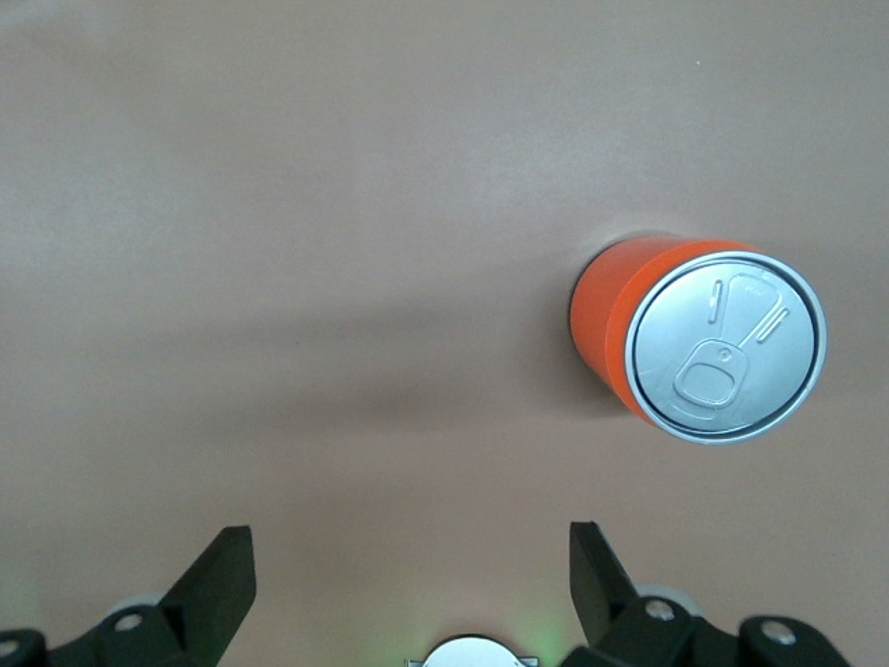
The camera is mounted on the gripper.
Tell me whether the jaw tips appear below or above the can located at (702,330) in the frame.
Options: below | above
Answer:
below
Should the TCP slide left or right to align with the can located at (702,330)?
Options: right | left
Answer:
right
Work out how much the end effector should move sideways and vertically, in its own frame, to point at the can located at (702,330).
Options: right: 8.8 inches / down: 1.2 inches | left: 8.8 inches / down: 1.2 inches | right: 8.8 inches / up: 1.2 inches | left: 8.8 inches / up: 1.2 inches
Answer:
right: 8.8 inches / up: 1.2 inches
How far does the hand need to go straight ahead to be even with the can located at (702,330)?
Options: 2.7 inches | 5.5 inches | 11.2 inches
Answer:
11.2 inches
